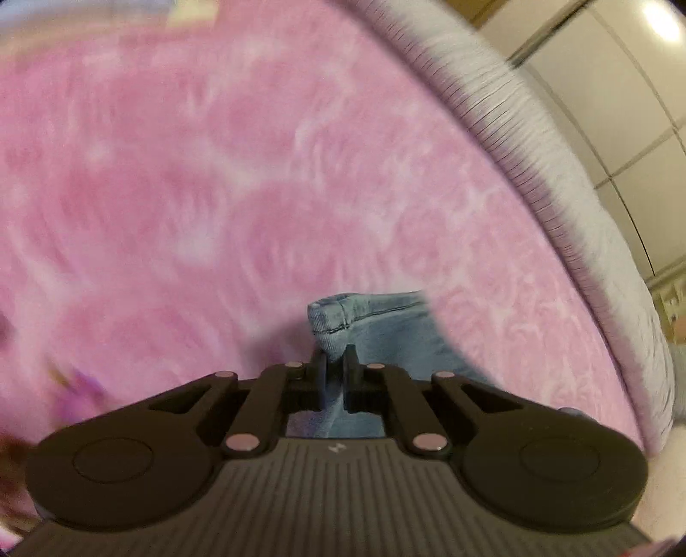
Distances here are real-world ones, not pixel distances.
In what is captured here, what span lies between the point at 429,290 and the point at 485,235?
0.585 ft

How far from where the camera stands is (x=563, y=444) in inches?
1.99

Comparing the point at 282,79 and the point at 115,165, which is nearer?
the point at 115,165

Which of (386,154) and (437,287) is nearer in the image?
(437,287)

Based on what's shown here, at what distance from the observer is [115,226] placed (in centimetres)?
15.4

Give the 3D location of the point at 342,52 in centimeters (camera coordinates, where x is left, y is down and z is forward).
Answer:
(-1.1, -36.1, 42.8)

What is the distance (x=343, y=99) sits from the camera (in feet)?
1.17

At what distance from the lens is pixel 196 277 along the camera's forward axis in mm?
175

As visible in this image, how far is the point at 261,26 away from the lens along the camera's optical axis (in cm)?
34.0

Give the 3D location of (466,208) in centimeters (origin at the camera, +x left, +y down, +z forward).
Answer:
(-17.5, -9.2, 40.1)

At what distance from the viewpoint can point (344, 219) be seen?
0.871 feet

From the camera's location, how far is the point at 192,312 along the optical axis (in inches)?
6.50

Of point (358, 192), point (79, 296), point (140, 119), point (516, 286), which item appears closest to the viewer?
point (79, 296)

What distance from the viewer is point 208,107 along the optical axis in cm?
23.3

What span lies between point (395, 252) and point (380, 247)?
1.6 cm

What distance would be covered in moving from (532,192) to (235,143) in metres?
0.57

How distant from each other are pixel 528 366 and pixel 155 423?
40.4 centimetres

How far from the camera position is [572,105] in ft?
3.88

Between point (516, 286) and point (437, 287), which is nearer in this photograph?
point (437, 287)

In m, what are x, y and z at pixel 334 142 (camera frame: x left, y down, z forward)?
(0.002, -0.135, 0.305)

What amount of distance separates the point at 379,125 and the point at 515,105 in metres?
0.40

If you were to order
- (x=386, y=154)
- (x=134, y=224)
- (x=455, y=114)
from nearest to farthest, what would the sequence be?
(x=134, y=224)
(x=386, y=154)
(x=455, y=114)

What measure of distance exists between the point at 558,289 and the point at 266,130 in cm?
54.9
